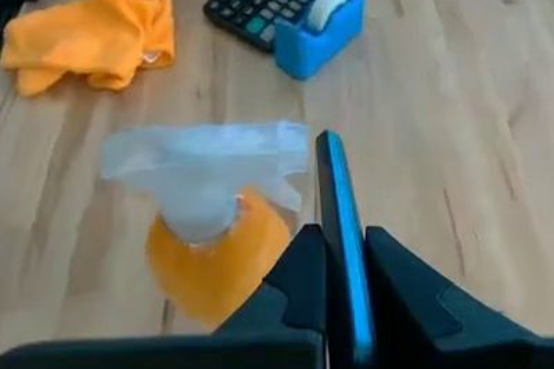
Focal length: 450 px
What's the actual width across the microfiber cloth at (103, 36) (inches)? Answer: About 4.0 inches across.
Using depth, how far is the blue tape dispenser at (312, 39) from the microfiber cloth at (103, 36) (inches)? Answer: About 9.2 inches.
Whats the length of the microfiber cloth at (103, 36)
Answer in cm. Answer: Around 19.4 centimetres long.
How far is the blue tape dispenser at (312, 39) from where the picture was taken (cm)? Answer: Maybe 48.1 centimetres.
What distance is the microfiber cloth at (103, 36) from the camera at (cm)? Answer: Roughly 49.6 centimetres from the viewpoint.
